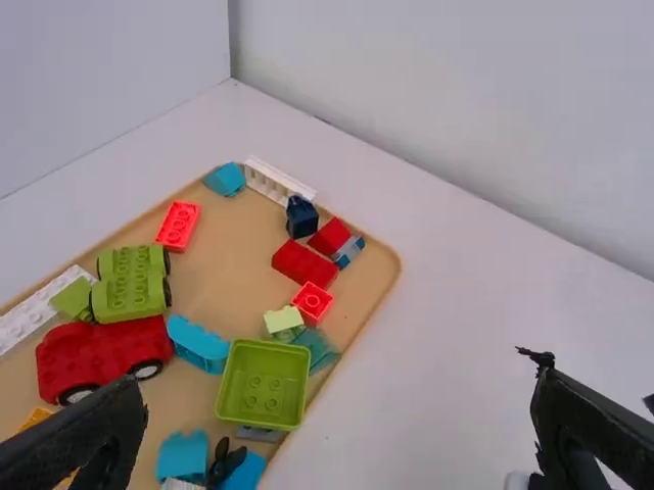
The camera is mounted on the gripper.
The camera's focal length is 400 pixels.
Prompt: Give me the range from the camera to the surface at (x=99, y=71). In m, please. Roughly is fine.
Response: The camera is 0.46m from the surface at (x=99, y=71).

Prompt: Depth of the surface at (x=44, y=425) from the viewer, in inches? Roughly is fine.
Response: About 3in.

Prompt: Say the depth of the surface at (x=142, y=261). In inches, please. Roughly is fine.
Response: Depth: 15in.

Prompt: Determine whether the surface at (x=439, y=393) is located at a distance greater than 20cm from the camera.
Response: yes

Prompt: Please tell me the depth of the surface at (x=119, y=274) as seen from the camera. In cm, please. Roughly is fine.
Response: Depth: 36cm.

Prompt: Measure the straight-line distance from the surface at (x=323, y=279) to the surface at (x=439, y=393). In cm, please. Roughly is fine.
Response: It's about 16cm.

